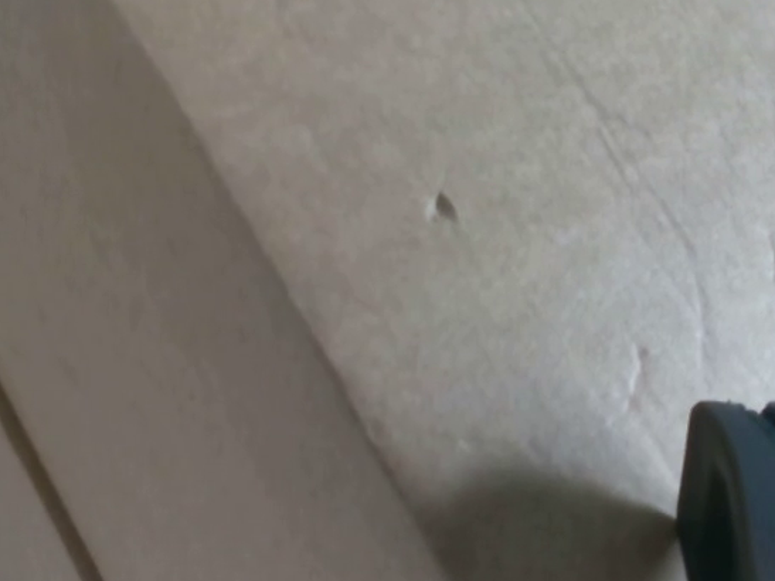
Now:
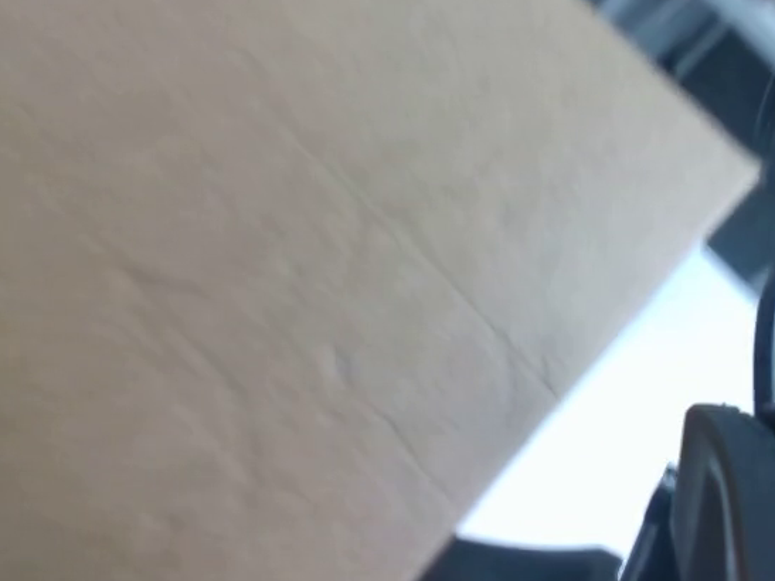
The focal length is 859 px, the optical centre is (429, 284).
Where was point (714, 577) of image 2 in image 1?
on the gripper
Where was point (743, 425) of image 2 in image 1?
on the gripper
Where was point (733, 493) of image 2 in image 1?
on the gripper
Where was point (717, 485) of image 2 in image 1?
on the gripper
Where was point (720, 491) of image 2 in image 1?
on the gripper
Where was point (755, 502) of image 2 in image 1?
on the gripper
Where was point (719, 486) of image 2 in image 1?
on the gripper
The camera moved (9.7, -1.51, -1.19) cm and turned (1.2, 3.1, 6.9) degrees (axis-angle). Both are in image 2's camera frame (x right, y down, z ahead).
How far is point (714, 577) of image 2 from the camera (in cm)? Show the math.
Same point in image 1: it moves with the camera, so can't triangulate
Depth by eye ≈ 9.9 cm
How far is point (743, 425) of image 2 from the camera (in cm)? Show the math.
Same point in image 1: it moves with the camera, so can't triangulate
Depth by eye ≈ 10.8 cm
